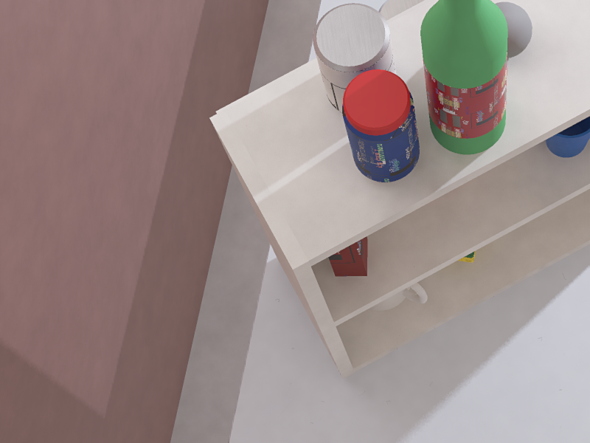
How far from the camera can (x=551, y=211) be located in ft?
5.691

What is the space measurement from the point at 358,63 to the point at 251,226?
1.287 m

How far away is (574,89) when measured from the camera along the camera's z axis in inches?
51.54

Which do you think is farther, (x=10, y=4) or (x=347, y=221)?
(x=10, y=4)

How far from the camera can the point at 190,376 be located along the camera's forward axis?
2413 mm

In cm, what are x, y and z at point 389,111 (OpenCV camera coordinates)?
(8.6, -10.1, 118.9)

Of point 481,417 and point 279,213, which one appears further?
point 481,417

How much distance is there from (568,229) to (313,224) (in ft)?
1.789

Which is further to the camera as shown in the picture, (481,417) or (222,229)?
(222,229)

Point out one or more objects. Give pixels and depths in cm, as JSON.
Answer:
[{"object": "jar", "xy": [381, 125], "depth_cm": 118.5}]

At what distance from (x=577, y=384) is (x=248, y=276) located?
921 millimetres

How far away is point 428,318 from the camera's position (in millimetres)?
1708

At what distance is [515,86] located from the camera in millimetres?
1319

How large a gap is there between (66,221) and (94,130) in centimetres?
14.0

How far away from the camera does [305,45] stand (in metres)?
2.618

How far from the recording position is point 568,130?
5.015 feet

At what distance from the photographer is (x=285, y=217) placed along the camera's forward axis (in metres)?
1.306

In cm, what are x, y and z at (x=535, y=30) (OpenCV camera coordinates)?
(24.6, -19.6, 133.8)
